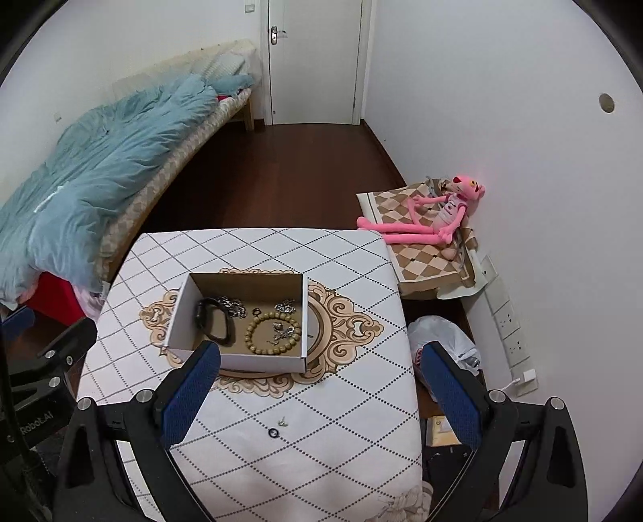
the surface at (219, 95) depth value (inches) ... 50
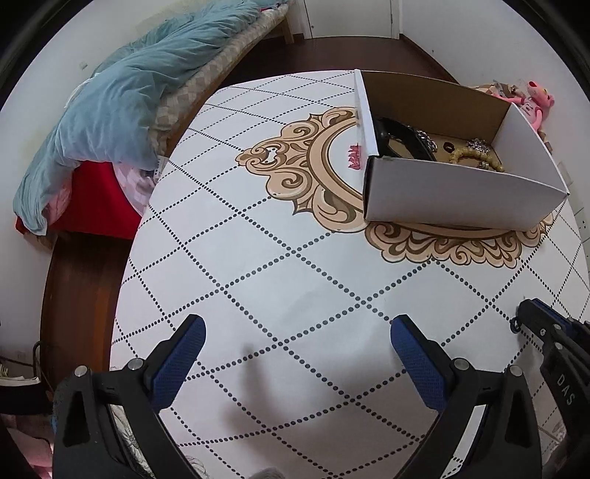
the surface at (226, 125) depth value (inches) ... 10
